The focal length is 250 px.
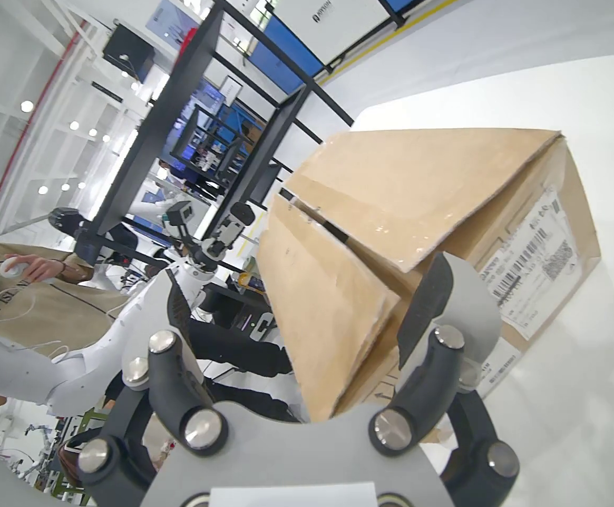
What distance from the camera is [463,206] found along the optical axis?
144 millimetres

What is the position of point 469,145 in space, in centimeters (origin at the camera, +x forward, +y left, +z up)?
(16.8, -11.3, 7.3)

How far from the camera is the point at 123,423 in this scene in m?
0.07

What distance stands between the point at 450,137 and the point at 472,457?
19.8 cm

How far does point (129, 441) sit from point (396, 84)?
7.948ft

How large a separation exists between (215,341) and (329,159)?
956 mm

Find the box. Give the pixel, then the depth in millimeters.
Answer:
[429, 191], 170 millimeters

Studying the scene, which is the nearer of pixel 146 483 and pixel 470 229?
pixel 146 483

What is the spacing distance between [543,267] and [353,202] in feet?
0.50

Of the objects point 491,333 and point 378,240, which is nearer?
point 491,333

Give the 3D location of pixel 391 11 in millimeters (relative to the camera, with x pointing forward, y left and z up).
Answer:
(2207, -806, 2316)

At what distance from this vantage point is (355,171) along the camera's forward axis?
0.26 m

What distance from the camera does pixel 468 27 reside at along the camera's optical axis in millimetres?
1504

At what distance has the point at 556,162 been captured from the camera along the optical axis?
0.14 m

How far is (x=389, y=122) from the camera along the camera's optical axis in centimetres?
58.5

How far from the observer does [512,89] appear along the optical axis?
1.136 ft

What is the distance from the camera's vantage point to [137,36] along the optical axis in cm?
283.8
